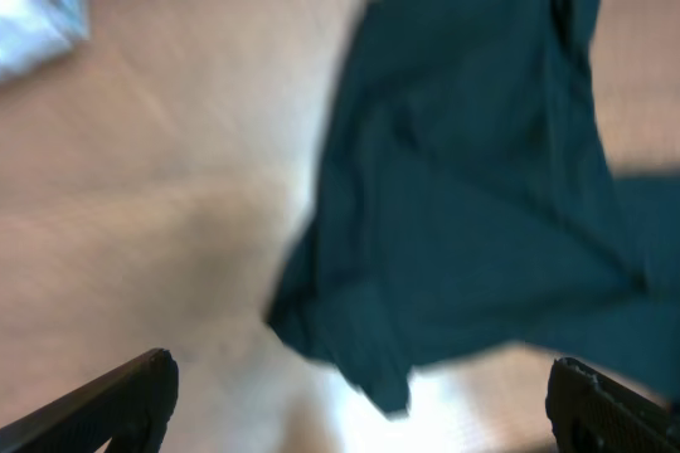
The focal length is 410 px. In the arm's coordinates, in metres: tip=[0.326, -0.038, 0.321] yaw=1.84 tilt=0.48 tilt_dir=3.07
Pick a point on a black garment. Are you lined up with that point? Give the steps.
Black garment: pixel (480, 244)
Where the gripper would land: (309, 258)
Offset right in the image ≈ 0.181 m
Offset up in the image ≈ 0.014 m
Image right, in the arm's axes = (cos(yaw), sin(yaw)) = (cos(1.84), sin(1.84)) = (-0.266, 0.964)
Image up, in the arm's axes = (-sin(yaw), cos(yaw)) = (-0.964, -0.266)
Move = offset right * image right + offset up * image up = 0.181 * (-0.266, 0.964) + 0.014 * (-0.964, -0.266) = (-0.062, 0.171) m
Goal = tip + move = (0.326, -0.038) + (-0.062, 0.171) = (0.264, 0.133) m
Length of the move = sqrt((-0.062)^2 + 0.171^2) = 0.182 m
Lined up (within 0.02 m)? 0.182 >= 0.02, so no
